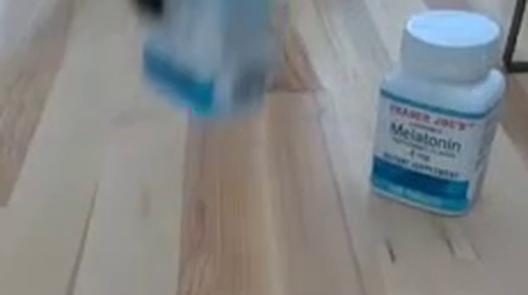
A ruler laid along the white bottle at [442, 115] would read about 3.5 inches.
